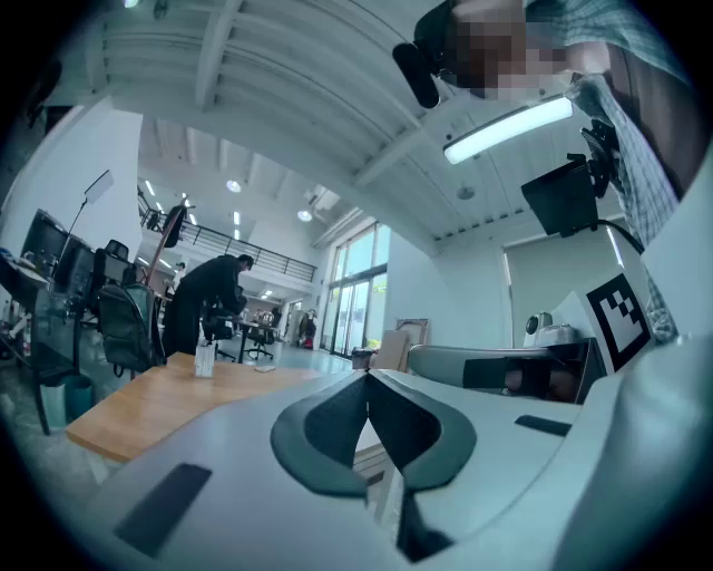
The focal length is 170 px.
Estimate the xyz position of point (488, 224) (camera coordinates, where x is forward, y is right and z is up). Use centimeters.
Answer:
(228.4, 203.9, 99.6)

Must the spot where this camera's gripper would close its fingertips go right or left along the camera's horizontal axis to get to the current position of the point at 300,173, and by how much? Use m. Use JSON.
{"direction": "left", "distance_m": 0.695}

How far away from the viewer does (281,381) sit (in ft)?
2.701

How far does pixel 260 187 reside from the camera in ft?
15.922

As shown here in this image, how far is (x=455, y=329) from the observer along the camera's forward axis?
95.85 inches

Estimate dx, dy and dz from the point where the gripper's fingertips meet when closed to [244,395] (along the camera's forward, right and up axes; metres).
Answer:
(0.436, -0.499, -0.402)

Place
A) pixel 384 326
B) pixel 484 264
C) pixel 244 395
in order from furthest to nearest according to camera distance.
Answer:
pixel 384 326 > pixel 484 264 > pixel 244 395

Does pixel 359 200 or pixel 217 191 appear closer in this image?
pixel 359 200

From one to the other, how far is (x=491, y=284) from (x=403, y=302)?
165.9cm

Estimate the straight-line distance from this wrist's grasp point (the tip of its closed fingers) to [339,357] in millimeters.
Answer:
5155

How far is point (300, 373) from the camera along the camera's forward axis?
108.3cm

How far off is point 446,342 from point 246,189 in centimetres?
732.0

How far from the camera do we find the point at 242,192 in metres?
4.734

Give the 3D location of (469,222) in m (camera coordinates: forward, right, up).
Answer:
(2.376, 1.727, 1.029)

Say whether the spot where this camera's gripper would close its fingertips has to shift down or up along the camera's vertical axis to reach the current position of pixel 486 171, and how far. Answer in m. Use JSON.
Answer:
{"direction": "up", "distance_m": 1.367}

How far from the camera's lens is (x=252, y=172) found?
13.750 feet

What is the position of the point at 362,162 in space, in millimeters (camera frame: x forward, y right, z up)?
(1691, 0, 1425)

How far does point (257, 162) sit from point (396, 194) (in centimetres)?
463.8

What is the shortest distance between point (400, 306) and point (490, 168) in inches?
107.80

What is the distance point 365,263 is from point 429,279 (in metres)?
2.479

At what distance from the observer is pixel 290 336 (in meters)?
5.446

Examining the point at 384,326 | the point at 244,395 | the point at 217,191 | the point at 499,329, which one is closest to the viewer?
the point at 244,395

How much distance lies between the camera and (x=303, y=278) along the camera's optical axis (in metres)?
6.406

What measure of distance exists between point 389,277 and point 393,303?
2.217 feet

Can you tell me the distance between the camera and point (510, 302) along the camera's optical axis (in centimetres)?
198.4

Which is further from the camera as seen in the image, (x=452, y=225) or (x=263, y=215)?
(x=263, y=215)

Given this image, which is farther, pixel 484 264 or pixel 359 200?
pixel 484 264
